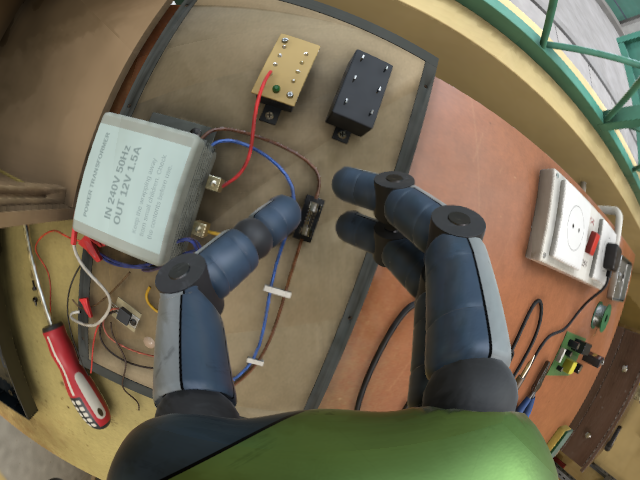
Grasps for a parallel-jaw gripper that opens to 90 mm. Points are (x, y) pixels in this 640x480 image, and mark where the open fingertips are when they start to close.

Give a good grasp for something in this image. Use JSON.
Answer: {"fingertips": [[320, 85], [388, 115]]}

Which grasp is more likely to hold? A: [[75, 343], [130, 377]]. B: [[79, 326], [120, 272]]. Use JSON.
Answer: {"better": "B", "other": "misses"}

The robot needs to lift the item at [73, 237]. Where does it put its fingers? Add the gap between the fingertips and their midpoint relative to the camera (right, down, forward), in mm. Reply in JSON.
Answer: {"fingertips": [[99, 292], [127, 315]], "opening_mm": 27, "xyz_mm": [-142, 44, 143]}

